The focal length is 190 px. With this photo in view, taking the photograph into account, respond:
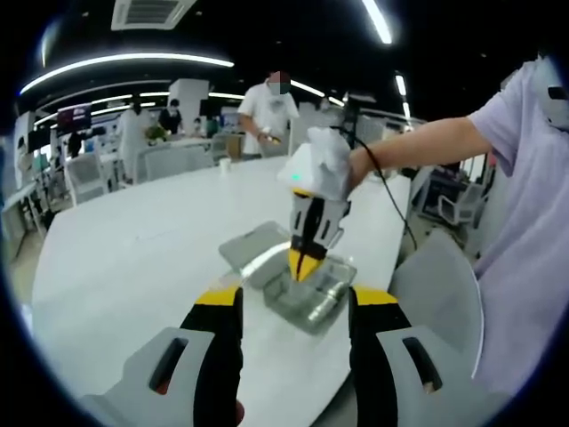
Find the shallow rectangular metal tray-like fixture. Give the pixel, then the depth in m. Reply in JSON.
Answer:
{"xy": [333, 301], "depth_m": 0.285}

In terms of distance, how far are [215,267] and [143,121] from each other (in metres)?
2.331

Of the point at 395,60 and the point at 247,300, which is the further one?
the point at 395,60

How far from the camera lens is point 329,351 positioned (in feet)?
0.758

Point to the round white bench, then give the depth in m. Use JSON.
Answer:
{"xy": [133, 249], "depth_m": 0.371}

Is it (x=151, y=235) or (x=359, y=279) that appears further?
(x=151, y=235)

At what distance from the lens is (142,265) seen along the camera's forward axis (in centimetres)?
33.2

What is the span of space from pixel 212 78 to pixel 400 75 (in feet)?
17.479

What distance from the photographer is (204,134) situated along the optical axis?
11.667 feet

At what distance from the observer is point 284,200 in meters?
0.777

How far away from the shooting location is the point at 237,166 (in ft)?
4.193

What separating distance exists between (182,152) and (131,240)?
2.740 feet

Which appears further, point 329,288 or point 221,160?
point 221,160

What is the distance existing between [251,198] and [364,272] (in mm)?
530

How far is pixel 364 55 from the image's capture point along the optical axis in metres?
2.738

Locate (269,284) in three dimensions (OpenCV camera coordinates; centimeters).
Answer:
(-3.9, 13.4, 31.2)

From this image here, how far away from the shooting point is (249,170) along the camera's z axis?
1.208 meters

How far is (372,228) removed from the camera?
62.3 centimetres

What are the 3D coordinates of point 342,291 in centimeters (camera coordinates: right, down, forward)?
(8.9, 14.8, 30.5)
